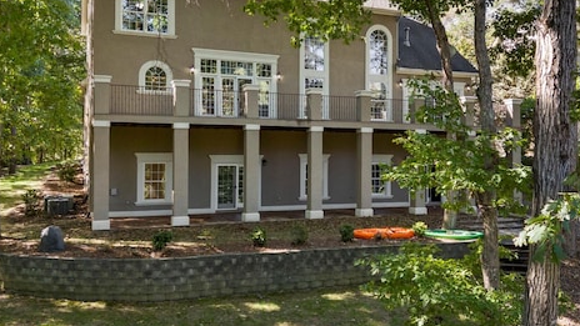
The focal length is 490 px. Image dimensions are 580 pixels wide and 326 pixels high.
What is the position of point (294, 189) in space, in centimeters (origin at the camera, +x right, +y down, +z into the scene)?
(20, 102, 1927)

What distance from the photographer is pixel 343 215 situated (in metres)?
17.5

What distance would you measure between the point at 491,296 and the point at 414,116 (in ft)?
9.17

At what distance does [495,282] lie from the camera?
7001 millimetres

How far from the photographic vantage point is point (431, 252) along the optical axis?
692 cm

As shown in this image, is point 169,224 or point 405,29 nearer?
point 169,224

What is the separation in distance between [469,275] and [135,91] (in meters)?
12.9

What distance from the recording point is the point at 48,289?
11.1 m

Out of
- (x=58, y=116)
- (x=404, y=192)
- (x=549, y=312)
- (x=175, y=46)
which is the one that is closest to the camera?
(x=549, y=312)

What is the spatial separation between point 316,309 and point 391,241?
12.5 feet

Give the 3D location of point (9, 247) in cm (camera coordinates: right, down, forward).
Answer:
(-674, 204, 1262)

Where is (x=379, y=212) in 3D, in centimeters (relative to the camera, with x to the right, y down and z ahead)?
(337, 187, 1828)

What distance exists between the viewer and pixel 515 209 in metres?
6.23

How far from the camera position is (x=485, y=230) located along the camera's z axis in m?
7.13

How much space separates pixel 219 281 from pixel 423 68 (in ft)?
43.3

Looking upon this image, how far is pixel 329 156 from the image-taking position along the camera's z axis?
19722 mm

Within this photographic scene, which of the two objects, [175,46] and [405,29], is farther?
[405,29]

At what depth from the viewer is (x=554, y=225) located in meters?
3.17

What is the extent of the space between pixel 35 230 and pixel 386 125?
1159 cm

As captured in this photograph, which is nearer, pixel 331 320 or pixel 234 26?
pixel 331 320

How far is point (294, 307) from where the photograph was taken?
35.4 feet

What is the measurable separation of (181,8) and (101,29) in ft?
8.88

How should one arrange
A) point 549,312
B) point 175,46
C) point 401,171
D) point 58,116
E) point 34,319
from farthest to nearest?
1. point 175,46
2. point 58,116
3. point 34,319
4. point 401,171
5. point 549,312
